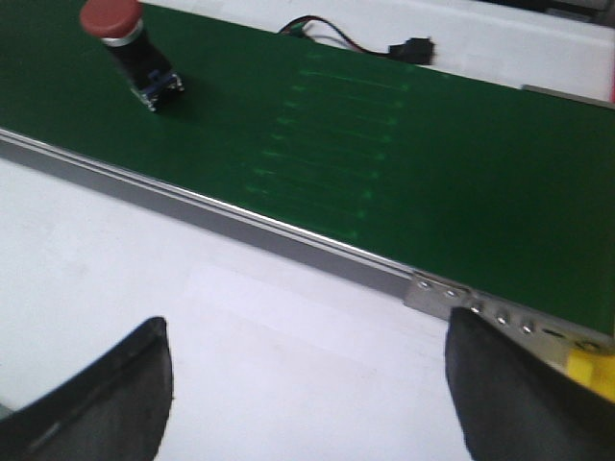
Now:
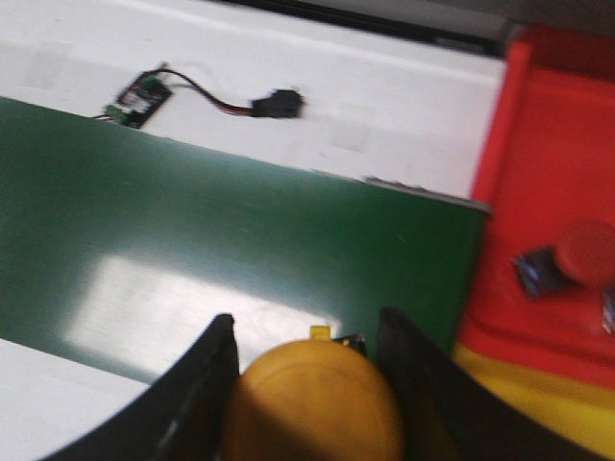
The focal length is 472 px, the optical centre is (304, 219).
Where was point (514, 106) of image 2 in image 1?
out of view
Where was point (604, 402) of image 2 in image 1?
out of view
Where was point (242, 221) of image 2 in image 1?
[409, 114]
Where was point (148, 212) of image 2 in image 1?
[322, 105]
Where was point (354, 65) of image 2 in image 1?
[478, 26]
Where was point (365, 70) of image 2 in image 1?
[488, 30]
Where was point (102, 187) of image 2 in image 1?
[280, 85]
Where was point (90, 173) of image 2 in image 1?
[270, 74]
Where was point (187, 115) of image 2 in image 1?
hidden
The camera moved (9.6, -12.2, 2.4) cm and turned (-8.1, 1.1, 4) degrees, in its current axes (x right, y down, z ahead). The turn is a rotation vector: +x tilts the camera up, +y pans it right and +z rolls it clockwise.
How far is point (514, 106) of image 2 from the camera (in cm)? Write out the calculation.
Same point in image 1: out of view, so can't triangulate
Depth ≈ 33.8 cm
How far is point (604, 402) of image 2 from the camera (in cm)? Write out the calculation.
Same point in image 1: out of view, so can't triangulate
Depth ≈ 29.6 cm
